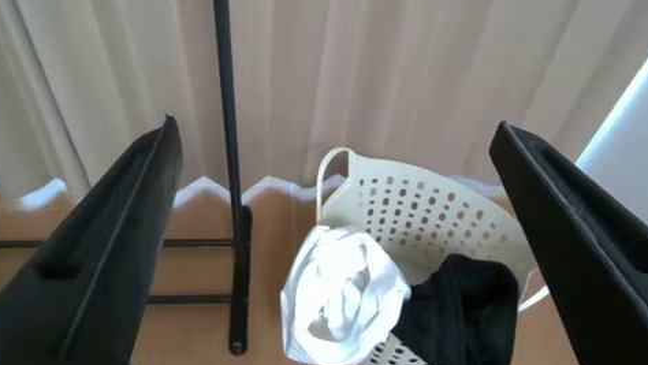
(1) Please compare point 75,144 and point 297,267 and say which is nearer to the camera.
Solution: point 297,267
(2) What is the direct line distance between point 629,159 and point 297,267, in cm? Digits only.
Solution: 92.1
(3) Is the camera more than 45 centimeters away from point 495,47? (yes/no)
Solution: Yes.
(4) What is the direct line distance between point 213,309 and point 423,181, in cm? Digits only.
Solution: 58.0
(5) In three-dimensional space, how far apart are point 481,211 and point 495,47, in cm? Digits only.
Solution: 37.9
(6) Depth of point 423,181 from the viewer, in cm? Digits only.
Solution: 102.5
